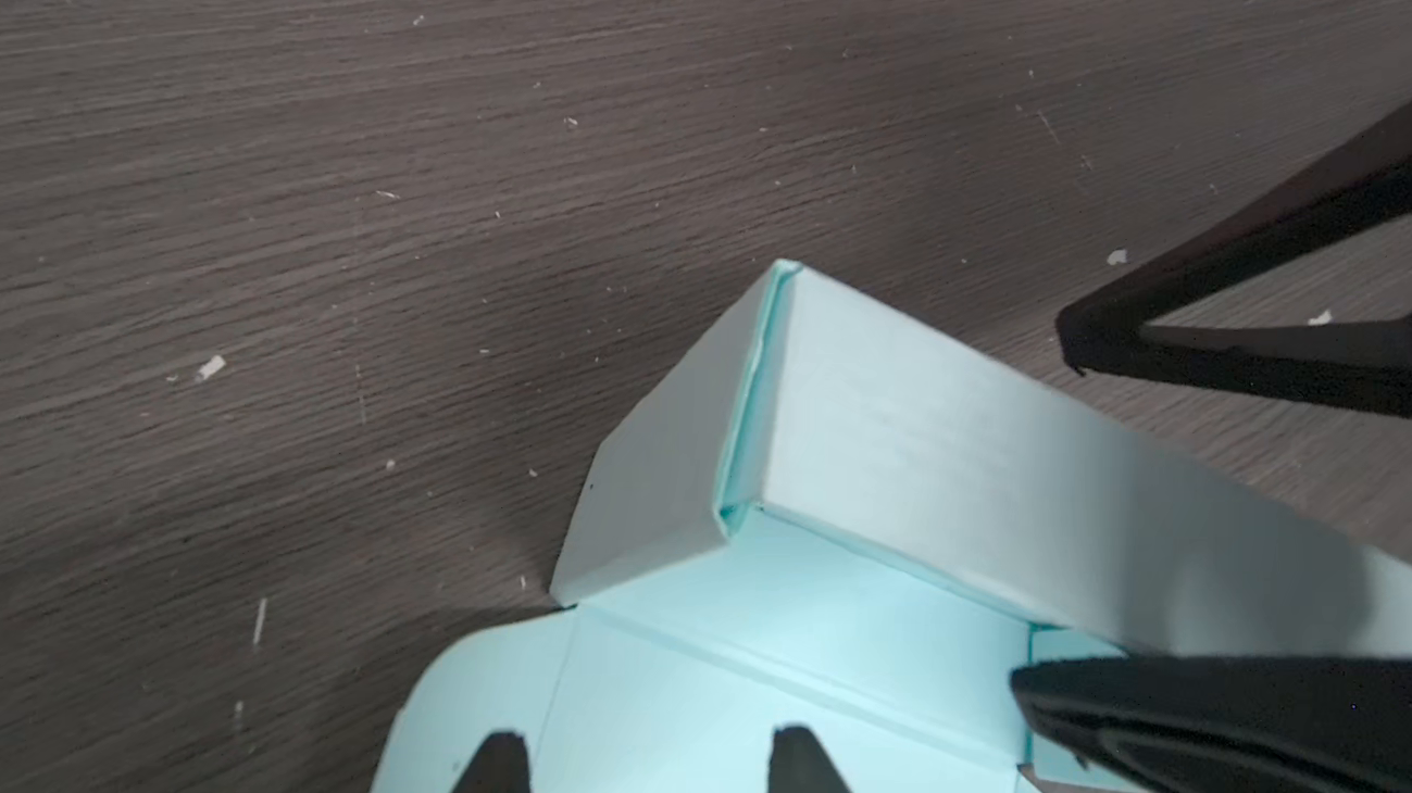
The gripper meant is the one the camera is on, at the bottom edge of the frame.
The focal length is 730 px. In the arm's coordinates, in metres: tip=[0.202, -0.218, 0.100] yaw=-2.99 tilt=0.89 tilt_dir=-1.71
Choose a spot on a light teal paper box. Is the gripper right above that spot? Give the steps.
Light teal paper box: pixel (851, 513)
Spot straight below the gripper: (517, 728)
Gap right in the picture ≈ 0.023 m
Gap up in the picture ≈ 0.030 m
Picture right, in the arm's axes = (cos(yaw), sin(yaw)) = (cos(-2.99), sin(-2.99)) = (-0.989, -0.151)
Picture up, in the arm's axes = (-sin(yaw), cos(yaw)) = (0.151, -0.989)
Move = gap right × picture right + gap up × picture up = 0.023 × (-0.989, -0.151) + 0.030 × (0.151, -0.989) = (-0.018, -0.033) m
New position = tip + move = (0.202, -0.218) + (-0.018, -0.033) = (0.184, -0.251) m
Distance to move = √((-0.018)² + (-0.033)²) = 0.038 m
Lined up (within 0.02 m)? 0.038 ≥ 0.02, so no
